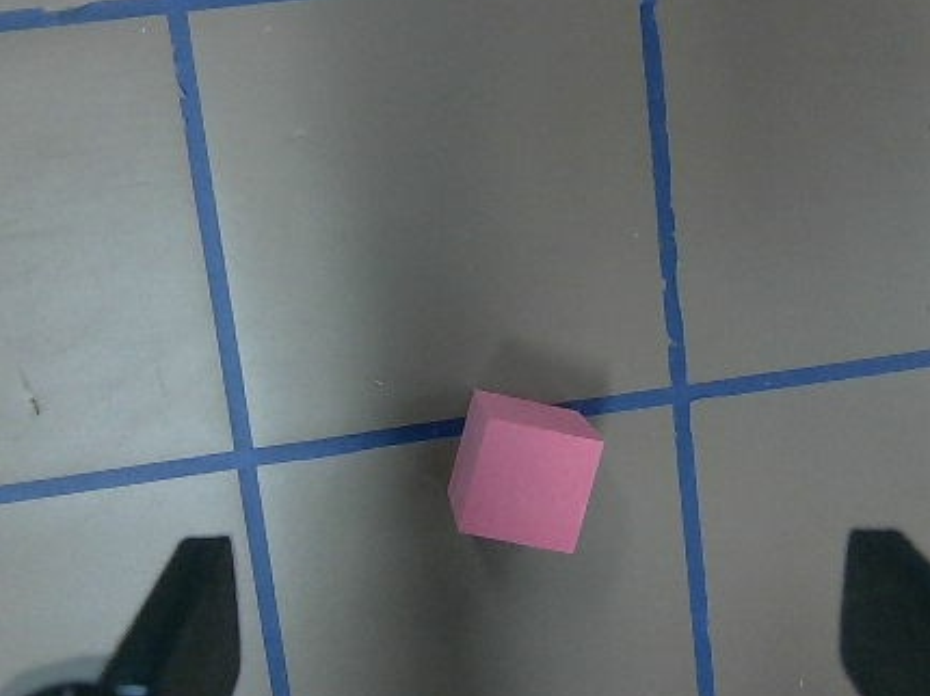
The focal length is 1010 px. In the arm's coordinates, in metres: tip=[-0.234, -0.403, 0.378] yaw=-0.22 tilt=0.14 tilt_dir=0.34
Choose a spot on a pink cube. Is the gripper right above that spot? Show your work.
Pink cube: at (526, 463)
Where the gripper would land: (414, 290)
Offset right in the image ≈ 0.049 m
Offset up in the image ≈ -0.078 m
Image right, in the arm's axes = (cos(yaw), sin(yaw)) = (cos(-0.22), sin(-0.22)) = (0.976, -0.218)
Image up, in the arm's axes = (-sin(yaw), cos(yaw)) = (0.218, 0.976)
Move = offset right × image right + offset up × image up = 0.049 × (0.976, -0.218) + (-0.078) × (0.218, 0.976) = (0.031, -0.087) m
Target = tip + move = (-0.234, -0.403) + (0.031, -0.087) = (-0.203, -0.490) m
Distance to move = √(0.031² + (-0.087)²) = 0.092 m
Lined up (within 0.02 m)? 0.092 ≥ 0.02, so no
